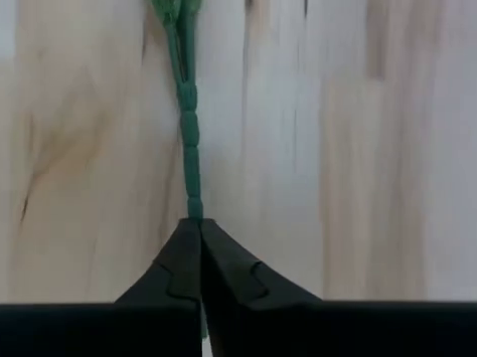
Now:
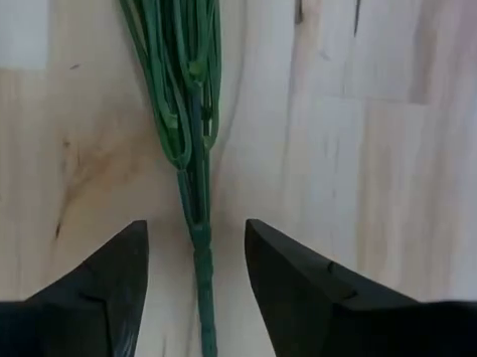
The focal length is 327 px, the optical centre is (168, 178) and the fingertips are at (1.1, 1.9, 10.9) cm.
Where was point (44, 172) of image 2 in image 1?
[13, 153]
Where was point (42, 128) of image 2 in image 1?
[11, 112]
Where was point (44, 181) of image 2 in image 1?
[13, 161]
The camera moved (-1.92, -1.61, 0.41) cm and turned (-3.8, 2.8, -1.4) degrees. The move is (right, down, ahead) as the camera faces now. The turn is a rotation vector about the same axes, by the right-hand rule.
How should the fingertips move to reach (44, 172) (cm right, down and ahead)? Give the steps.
Match in image 1: (13, 153)
Lens distortion: small
Without the rotation = (13, 153) rotated by (3.8, -2.8, 1.4) degrees = (-7, 126)
Disparity in x = -7 - 44 = -51 px
Pixels from centre = -7 - 168 = -175 px
Depth = (focal length * move right - pixels from centre * move ahead) / disparity = (327 * (-1.92) - (-175) * 0.41) / (-51) = (-627.84 - (-71.75)) / (-51) = -556.09 / (-51) = 10.9 cm
Right of the camera = (x - centre x) * depth / focal length = (44 - 168) * 10.9 / 327 = -4.1 cm
Down from the camera = (y - centre y) * depth / focal length = (172 - 178) * 10.9 / 327 = -0.2 cm
Offset = (right, down, depth) - fingertips = (-4.1, -0.2, 10.9) - (1.1, 1.9, 10.9) = (-5.2, -2.1, 0.0) cm
Is that point where the fingertips would close? no
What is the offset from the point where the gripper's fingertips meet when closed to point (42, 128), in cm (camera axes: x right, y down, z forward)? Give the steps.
Match in image 1: (11, 112)
Lens distortion: small
Without the rotation = (11, 112) rotated by (3.8, -2.8, 1.4) degrees = (-10, 83)
Disparity in x = -10 - 42 = -52 px
Pixels from centre = -10 - 168 = -178 px
Depth = (focal length * move right - pixels from centre * move ahead) / disparity = (327 * (-1.92) - (-178) * 0.41) / (-52) = (-627.84 - (-72.98)) / (-52) = -554.86 / (-52) = 10.7 cm
Right of the camera = (x - centre x) * depth / focal length = (42 - 168) * 10.7 / 327 = -4.1 cm
Down from the camera = (y - centre y) * depth / focal length = (128 - 178) * 10.7 / 327 = -1.6 cm
Offset = (right, down, depth) - fingertips = (-4.1, -1.6, 10.7) - (1.1, 1.9, 10.9) = (-5.2, -3.5, -0.2) cm
Is that point where the fingertips would close? no
